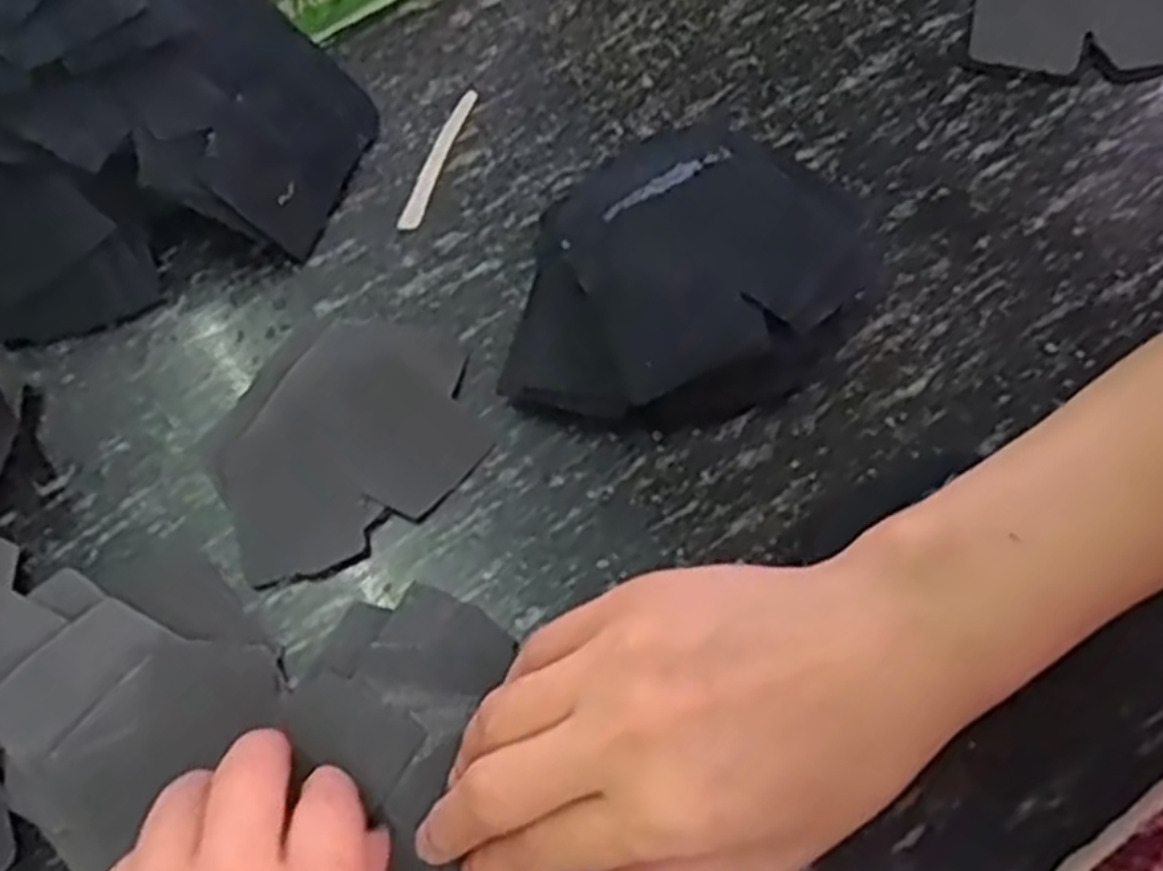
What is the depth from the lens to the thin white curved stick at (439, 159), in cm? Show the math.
Edge pixels: (470, 89), (404, 231)
Physical span parallel to the image plane: about 6.1 cm
Apparent span = sqrt((470 - 404)^2 + (231 - 89)^2) = 157 px
Focal length: about 1040 px
Distance = focal length * physical span / apparent span = 1040 * 6.1 / 157 = 40.4 cm
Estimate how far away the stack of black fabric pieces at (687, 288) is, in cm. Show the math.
Edge pixels: (536, 272), (875, 272)
Physical span parallel to the image plane: about 11.6 cm
Apparent span = 875 - 536 = 339 px
Distance = focal length * physical span / apparent span = 1040 * 11.6 / 339 = 35.6 cm
